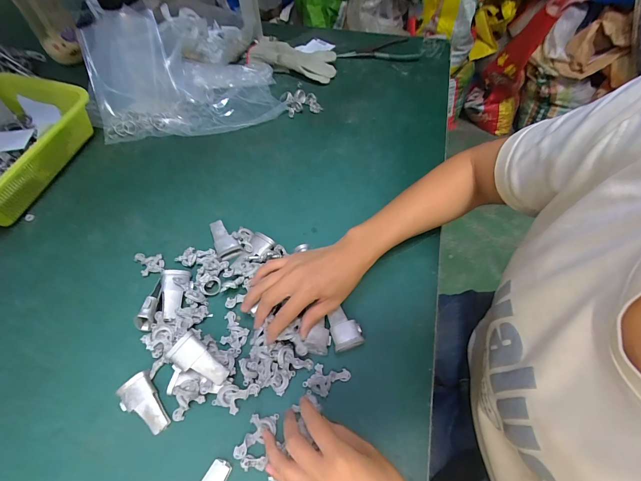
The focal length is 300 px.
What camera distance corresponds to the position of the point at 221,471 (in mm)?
289

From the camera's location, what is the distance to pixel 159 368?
341 millimetres

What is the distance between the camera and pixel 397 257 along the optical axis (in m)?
0.40

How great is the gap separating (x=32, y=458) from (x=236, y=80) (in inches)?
24.42

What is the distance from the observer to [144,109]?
1.798 feet

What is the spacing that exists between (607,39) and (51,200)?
1929 mm

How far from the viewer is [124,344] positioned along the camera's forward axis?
35.6 cm

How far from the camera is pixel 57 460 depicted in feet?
1.00

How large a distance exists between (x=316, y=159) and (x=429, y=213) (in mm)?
232

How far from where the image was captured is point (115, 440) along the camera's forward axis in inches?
12.40

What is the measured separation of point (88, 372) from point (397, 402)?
353 millimetres

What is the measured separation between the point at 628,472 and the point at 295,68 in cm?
70.0

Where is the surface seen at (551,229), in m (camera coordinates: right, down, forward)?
(0.185, -0.009, 0.241)

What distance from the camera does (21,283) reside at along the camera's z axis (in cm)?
40.3

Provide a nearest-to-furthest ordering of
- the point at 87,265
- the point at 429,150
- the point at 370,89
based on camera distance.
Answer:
the point at 87,265
the point at 429,150
the point at 370,89

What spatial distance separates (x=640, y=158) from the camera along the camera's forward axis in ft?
0.63

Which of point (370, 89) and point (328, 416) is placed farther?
point (370, 89)

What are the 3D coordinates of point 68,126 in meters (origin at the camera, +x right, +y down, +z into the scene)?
(-0.410, -0.186, 0.487)

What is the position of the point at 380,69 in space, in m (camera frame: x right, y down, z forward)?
(0.125, -0.359, 0.628)

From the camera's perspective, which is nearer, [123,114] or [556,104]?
[123,114]

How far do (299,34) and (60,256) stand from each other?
2.120 ft

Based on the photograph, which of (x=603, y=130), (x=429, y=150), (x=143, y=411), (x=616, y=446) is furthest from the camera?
(x=429, y=150)

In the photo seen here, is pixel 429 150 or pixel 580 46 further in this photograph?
pixel 580 46
